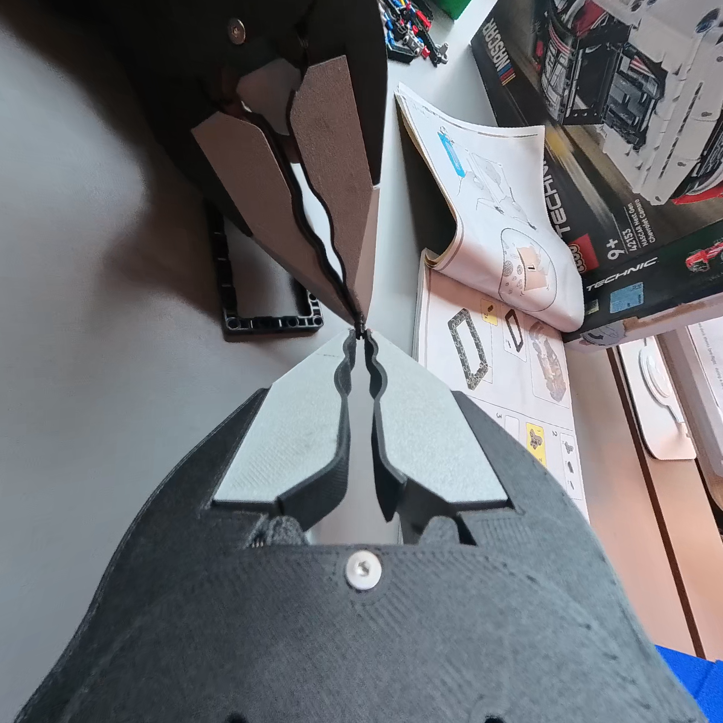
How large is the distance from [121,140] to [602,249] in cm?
41.3

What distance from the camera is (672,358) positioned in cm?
31.9

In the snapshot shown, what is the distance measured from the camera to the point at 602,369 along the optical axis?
1.203 ft

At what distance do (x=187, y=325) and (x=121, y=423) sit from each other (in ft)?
0.173

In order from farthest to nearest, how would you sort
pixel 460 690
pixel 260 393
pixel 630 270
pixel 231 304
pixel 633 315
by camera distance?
1. pixel 630 270
2. pixel 633 315
3. pixel 231 304
4. pixel 260 393
5. pixel 460 690

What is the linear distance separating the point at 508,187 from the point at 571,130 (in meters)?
0.094

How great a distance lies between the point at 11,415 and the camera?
0.380 feet

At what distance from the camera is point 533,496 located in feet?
0.215

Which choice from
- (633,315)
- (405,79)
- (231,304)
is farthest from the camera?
(405,79)

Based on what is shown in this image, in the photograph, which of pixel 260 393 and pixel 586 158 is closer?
pixel 260 393

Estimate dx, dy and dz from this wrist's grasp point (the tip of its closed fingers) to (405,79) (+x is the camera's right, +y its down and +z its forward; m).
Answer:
(0.046, -0.282, 0.165)

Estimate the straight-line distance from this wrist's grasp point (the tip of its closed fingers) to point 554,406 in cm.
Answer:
23.1

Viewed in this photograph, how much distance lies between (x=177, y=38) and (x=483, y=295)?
253mm

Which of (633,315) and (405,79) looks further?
(405,79)

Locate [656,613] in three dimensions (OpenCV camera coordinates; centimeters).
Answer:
(28.0, 23.9, 28.8)

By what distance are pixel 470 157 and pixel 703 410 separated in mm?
342

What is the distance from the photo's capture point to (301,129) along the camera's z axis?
0.369ft

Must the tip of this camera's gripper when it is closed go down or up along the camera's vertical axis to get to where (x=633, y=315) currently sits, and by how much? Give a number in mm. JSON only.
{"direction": "up", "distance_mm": 27}

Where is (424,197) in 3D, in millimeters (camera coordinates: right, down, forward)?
(58, -151, 280)

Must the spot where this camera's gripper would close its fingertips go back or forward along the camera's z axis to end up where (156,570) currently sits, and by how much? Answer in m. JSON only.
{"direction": "back", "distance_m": 0.100}

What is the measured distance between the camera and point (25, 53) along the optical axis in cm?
15.1

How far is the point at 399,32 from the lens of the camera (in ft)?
1.061

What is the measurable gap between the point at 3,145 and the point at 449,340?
26.6 cm

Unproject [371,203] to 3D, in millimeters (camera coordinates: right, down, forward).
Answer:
(4, -65, 125)

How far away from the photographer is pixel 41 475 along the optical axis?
0.378 ft

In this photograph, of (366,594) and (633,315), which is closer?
(366,594)

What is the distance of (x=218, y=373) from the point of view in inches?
6.12
